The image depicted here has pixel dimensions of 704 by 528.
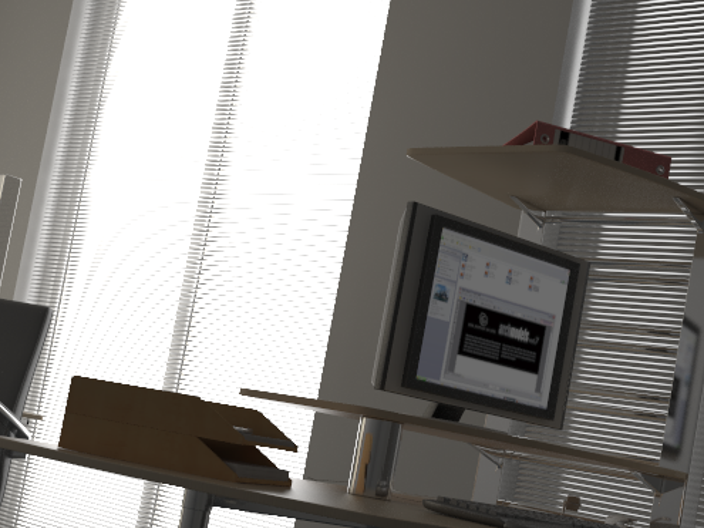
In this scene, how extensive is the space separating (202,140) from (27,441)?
3.55 metres

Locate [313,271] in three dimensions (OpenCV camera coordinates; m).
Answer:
(-0.15, 0.03, 4.79)

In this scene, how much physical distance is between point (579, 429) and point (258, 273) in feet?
5.32

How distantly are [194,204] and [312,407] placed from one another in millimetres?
3134

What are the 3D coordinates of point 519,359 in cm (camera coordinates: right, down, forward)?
(35, 20, 264)

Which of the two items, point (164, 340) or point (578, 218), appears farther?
point (164, 340)

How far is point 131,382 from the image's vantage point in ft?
18.1

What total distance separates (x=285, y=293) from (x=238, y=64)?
3.39 ft

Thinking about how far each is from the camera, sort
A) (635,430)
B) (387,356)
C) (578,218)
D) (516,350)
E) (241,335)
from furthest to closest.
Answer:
1. (241,335)
2. (635,430)
3. (578,218)
4. (516,350)
5. (387,356)

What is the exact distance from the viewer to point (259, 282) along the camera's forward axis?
4974 millimetres

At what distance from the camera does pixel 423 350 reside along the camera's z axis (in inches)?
97.6

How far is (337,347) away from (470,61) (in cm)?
111

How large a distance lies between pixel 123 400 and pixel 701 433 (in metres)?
1.37

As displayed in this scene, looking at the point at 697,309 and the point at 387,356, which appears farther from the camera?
the point at 697,309

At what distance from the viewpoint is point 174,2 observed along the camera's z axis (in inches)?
226

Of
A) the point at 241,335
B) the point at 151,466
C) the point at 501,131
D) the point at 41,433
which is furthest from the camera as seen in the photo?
the point at 41,433

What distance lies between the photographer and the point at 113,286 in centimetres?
560

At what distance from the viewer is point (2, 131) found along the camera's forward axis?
6.27m

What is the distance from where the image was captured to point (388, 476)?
2225 mm

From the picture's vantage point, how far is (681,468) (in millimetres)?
2693

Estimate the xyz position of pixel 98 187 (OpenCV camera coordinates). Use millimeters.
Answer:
(-1192, -359, 5977)

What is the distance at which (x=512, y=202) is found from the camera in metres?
3.05
